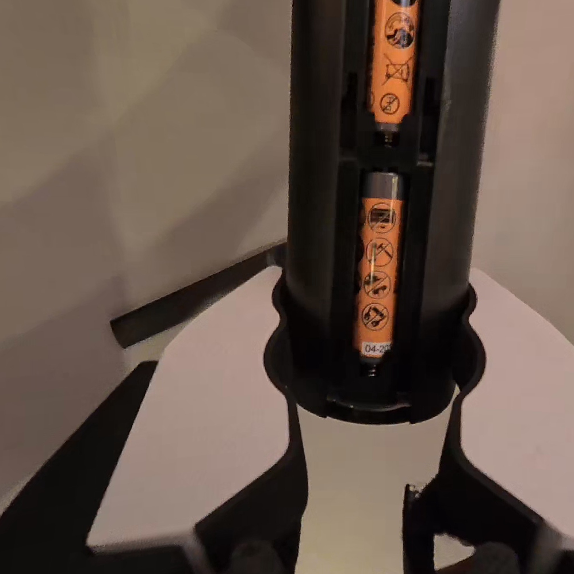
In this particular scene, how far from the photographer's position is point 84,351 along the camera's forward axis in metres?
0.33

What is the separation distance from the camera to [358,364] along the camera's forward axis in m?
0.10

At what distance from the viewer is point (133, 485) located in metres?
0.07

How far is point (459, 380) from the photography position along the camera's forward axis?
0.326ft

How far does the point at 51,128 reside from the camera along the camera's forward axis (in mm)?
325

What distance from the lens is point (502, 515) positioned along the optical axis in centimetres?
6.0
